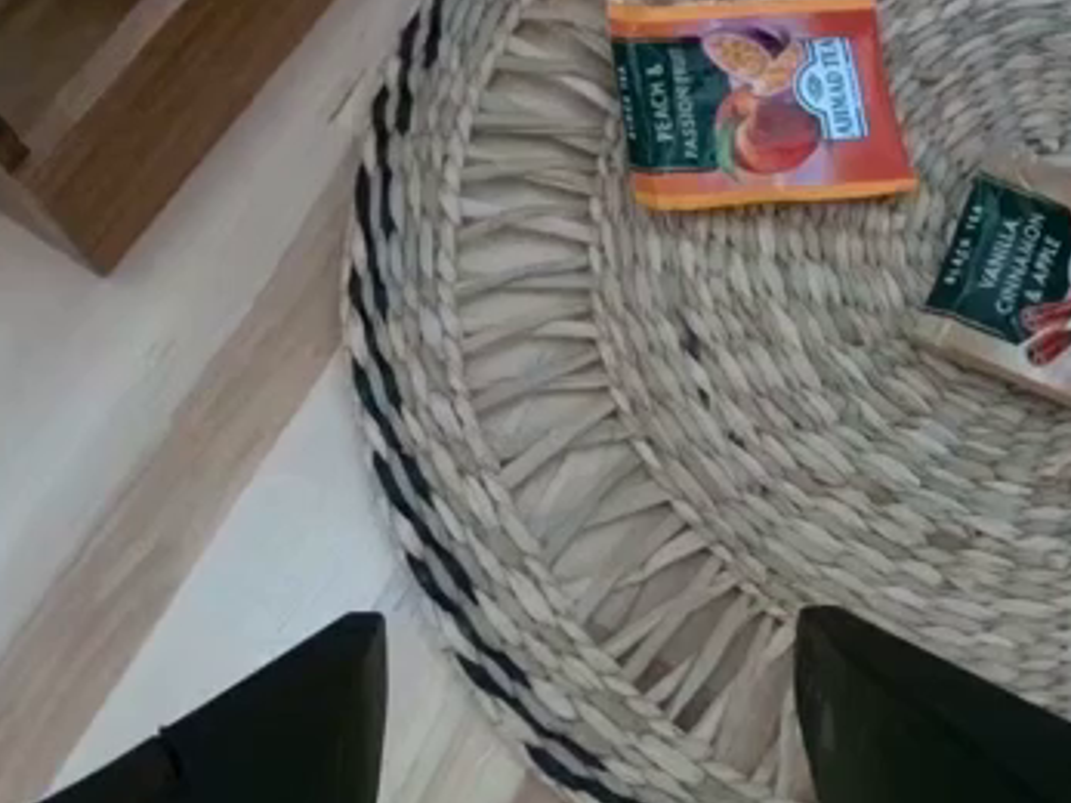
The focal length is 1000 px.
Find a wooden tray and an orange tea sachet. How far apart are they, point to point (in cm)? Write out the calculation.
Wooden tray: pixel (50, 47), depth ≈ 27.3 cm
Orange tea sachet: pixel (751, 75), depth ≈ 26.7 cm
Offset in the image plane ≈ 19.1 cm
Depth offset = 27.3 − 26.7 = 0.6 cm
Straight-line distance = √(offset in the image plane² + depth offset²) = √(19.1² + 0.6²) = 19.1 cm
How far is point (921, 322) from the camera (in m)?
0.25
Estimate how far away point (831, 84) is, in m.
0.27
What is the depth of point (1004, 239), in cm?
25.3
